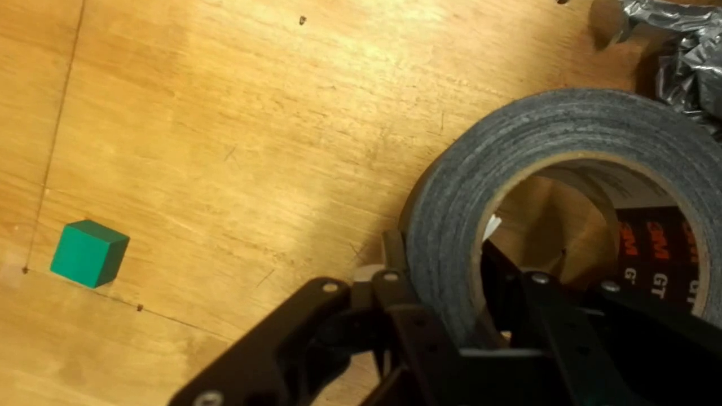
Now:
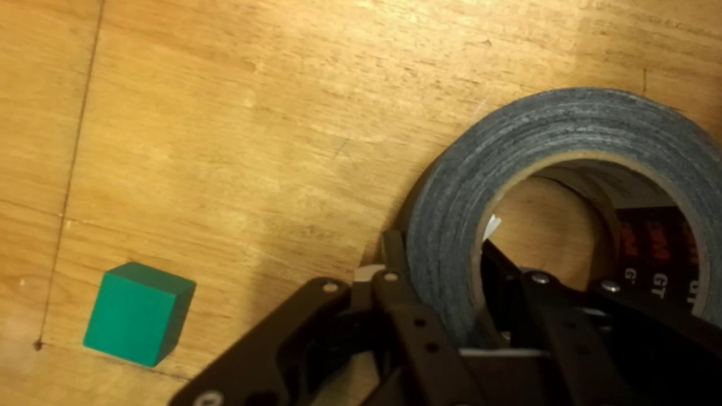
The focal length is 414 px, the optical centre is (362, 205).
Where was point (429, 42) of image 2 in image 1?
[293, 84]
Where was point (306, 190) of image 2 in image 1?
[205, 180]
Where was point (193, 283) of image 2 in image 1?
[127, 237]
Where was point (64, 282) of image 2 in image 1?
[43, 229]
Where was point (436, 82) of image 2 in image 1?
[297, 113]
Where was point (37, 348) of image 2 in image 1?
[24, 272]
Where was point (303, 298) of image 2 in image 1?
on the gripper
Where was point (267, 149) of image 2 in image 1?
[180, 150]
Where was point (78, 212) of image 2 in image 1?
[54, 184]
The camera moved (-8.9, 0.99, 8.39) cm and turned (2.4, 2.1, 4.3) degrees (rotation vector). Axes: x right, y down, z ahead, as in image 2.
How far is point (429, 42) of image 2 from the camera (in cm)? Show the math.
In image 1: (293, 84)
Lens distortion: small
Corrected for the turn = (293, 84) rotated by (-2.4, -2.1, -4.3) degrees = (270, 108)
Shift in x = 270 - 429 = -159 px
Pixels from centre = 270 - 362 = -92 px
Depth = (focal length * move right - pixels from centre * move ahead) / shift = (414 * (-8.9) - (-92) * 8.39) / (-159) = (-3684.6 - (-771.88)) / (-159) = -2912.72 / (-159) = 18.3 cm
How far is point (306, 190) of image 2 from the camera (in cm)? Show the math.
In image 1: (205, 180)
Lens distortion: small
Corrected for the turn = (205, 180) rotated by (-2.4, -2.1, -4.3) degrees = (187, 210)
Shift in x = 187 - 306 = -119 px
Pixels from centre = 187 - 362 = -175 px
Depth = (focal length * move right - pixels from centre * move ahead) / shift = (414 * (-8.9) - (-175) * 8.39) / (-119) = (-3684.6 - (-1468.25)) / (-119) = -2216.35 / (-119) = 18.6 cm
